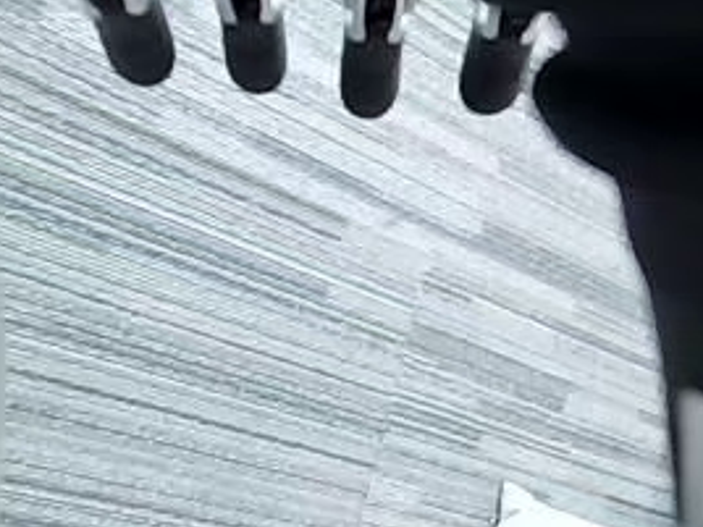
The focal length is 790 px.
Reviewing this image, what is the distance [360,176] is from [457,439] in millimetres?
245

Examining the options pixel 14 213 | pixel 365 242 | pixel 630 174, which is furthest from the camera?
pixel 365 242

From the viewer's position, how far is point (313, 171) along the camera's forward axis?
0.64m

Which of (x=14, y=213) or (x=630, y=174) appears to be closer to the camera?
(x=630, y=174)

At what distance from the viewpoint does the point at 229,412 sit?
59.5 cm

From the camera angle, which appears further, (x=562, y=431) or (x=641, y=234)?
(x=562, y=431)

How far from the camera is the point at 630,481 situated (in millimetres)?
794

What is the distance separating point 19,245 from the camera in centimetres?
53.2

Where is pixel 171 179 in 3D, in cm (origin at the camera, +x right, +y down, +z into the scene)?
(-13.3, -6.2, 58.5)

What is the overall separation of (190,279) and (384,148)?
206mm

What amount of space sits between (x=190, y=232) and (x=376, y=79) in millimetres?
432

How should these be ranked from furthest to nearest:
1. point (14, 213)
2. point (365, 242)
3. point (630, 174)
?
1. point (365, 242)
2. point (14, 213)
3. point (630, 174)

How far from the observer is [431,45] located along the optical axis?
0.71 meters

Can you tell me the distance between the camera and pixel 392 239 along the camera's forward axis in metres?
0.68

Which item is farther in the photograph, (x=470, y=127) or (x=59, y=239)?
(x=470, y=127)

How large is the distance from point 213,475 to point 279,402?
73mm

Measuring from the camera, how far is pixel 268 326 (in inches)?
24.21

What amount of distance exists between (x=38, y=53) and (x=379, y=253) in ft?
0.99

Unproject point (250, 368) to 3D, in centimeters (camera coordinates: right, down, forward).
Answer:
(-7.7, 8.0, 60.5)

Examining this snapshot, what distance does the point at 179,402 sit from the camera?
0.58 metres

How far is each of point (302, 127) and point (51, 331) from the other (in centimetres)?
24.8

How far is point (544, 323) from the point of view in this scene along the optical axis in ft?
2.46

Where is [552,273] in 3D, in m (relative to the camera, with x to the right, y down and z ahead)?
(0.194, 0.010, 0.761)
